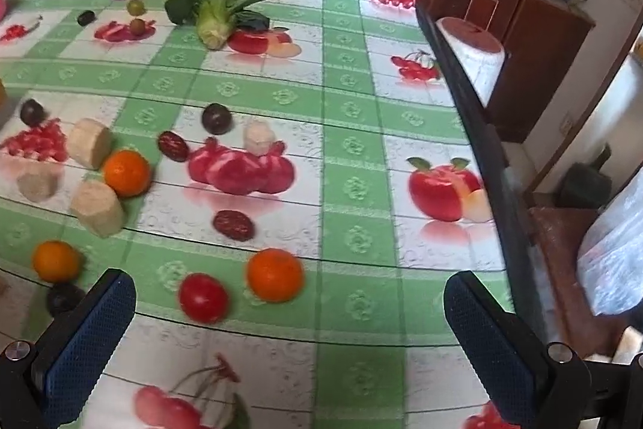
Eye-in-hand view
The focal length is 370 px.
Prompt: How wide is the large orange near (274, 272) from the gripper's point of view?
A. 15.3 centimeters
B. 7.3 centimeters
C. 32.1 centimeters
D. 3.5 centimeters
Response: D. 3.5 centimeters

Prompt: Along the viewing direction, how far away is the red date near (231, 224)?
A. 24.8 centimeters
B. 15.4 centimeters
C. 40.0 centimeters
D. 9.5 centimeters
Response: A. 24.8 centimeters

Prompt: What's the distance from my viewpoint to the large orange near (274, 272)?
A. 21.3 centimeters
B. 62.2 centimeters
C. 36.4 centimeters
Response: A. 21.3 centimeters

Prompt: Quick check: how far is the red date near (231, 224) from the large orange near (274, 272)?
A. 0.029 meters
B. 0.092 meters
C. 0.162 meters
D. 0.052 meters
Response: D. 0.052 meters

